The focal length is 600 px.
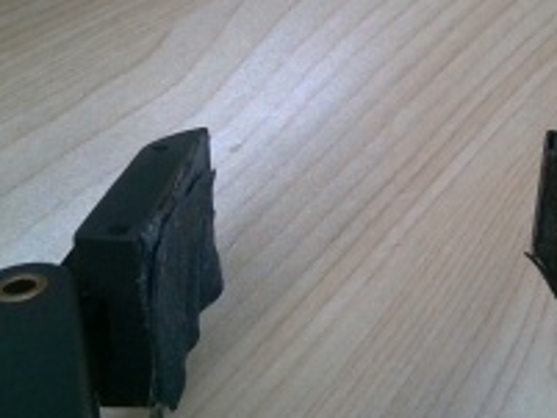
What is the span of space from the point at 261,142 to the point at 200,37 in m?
0.033

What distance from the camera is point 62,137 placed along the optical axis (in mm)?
137

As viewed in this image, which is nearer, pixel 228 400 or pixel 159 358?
pixel 159 358

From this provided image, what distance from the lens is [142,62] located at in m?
0.148

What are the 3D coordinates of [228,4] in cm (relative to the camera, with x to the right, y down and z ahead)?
(-1.3, -5.6, 16.1)

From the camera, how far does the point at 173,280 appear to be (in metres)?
0.085

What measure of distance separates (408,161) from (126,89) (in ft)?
0.243

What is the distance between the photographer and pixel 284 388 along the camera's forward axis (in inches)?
5.17

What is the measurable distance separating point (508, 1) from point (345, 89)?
73mm

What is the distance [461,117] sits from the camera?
0.548ft

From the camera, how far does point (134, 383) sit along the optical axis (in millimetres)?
77

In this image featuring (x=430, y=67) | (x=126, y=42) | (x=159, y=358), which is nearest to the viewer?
(x=159, y=358)

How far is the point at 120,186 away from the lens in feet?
0.276

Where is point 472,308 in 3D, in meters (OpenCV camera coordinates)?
(0.048, 0.025, 0.148)

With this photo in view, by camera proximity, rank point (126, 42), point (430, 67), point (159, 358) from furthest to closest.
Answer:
point (430, 67) → point (126, 42) → point (159, 358)

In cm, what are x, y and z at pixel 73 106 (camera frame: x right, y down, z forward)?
(-4.7, -2.4, 14.0)

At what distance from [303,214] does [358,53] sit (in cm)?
5.2

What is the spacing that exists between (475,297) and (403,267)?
20 mm

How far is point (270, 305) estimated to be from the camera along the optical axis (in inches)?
5.37

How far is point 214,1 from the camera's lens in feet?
0.524

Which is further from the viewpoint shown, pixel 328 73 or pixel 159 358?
pixel 328 73

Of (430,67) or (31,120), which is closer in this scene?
(31,120)

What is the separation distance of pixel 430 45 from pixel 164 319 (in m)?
0.127
